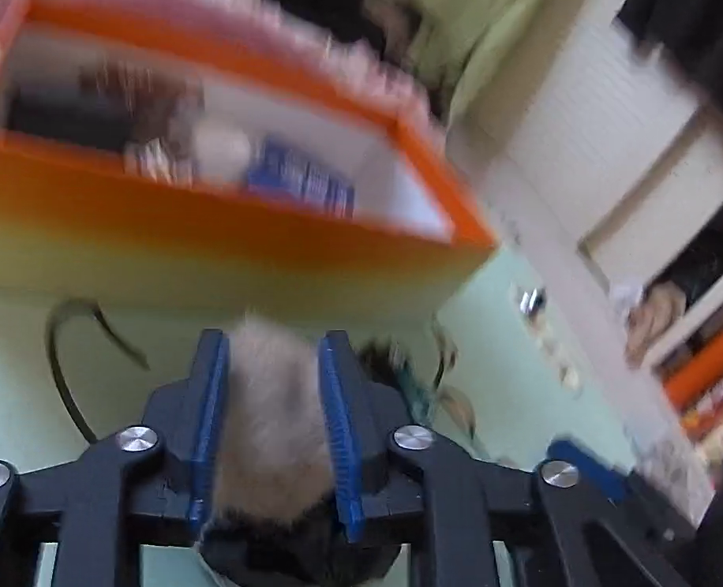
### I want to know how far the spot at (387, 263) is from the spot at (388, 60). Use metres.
1.08

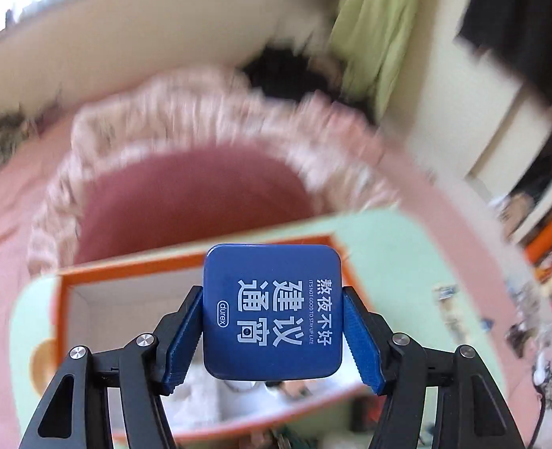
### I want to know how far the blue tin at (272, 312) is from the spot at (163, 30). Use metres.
1.19

